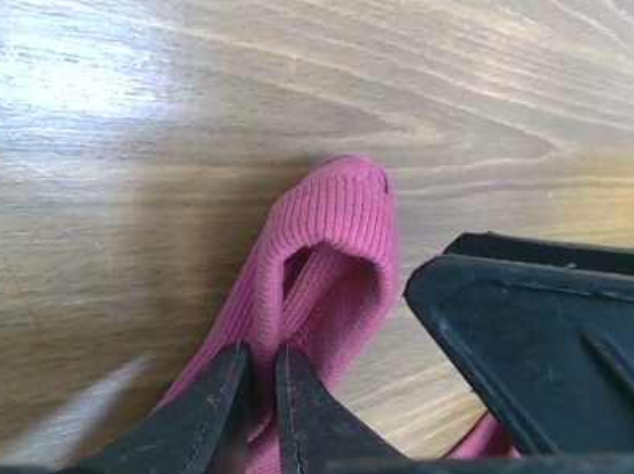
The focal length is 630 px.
### how much do we shift the wrist sideways to center the fingers on the red ribbed cloth at (x=317, y=283)
In meters, please. Tell me briefly.
About 0.013 meters to the right, I think.

### Ignoring left-right and up-down, how far ahead of the fingers along the tool axis is the red ribbed cloth at (x=317, y=283)? In meters, please. Tell me briefly.
0.009 meters from the fingertips.

